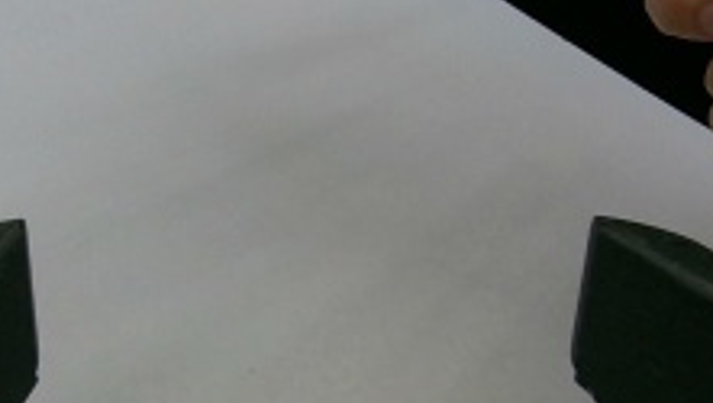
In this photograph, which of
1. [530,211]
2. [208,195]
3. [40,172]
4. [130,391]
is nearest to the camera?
[130,391]

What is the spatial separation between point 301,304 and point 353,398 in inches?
1.76

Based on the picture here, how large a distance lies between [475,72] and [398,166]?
13.9 centimetres

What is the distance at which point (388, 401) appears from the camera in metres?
0.272

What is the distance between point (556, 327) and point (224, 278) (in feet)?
0.512

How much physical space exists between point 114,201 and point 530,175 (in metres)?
0.241

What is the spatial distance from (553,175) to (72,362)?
0.978 ft

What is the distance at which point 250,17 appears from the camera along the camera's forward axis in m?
0.440

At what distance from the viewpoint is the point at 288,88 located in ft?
1.308

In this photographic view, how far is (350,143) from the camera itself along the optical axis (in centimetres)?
38.1

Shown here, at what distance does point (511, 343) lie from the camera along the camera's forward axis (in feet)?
1.047

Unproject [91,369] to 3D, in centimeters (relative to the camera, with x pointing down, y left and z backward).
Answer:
(5.9, 9.2, -23.3)

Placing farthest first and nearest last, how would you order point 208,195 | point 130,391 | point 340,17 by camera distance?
point 340,17 > point 208,195 > point 130,391

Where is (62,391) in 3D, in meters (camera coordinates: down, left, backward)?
(0.064, 0.099, -0.224)

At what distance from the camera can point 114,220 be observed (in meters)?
0.284

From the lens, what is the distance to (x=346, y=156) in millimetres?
373

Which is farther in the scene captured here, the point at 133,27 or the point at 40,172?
the point at 133,27

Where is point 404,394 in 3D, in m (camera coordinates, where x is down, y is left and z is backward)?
(0.075, -0.018, -0.278)

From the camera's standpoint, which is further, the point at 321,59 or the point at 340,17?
the point at 340,17

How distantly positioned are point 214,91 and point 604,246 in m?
0.301

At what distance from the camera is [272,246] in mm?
307

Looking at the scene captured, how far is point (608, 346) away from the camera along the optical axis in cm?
9.9

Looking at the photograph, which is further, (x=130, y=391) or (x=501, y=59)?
(x=501, y=59)
